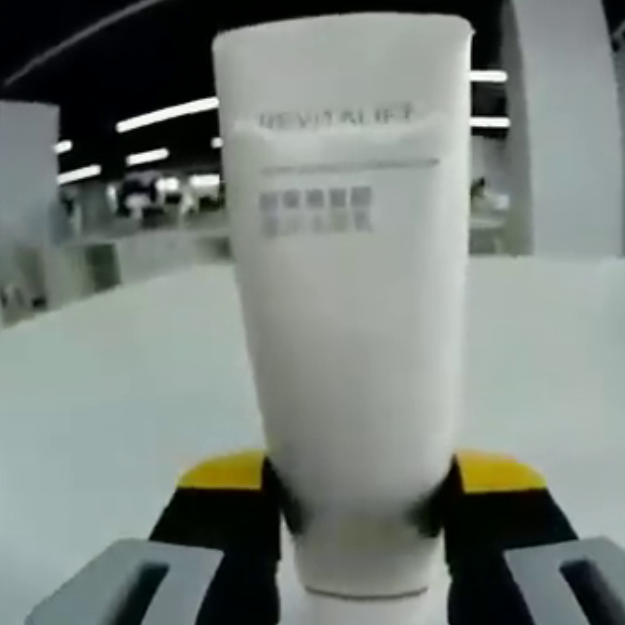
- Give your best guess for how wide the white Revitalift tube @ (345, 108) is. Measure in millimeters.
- 45 millimeters
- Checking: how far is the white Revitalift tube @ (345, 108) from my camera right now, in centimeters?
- 6.5 centimeters
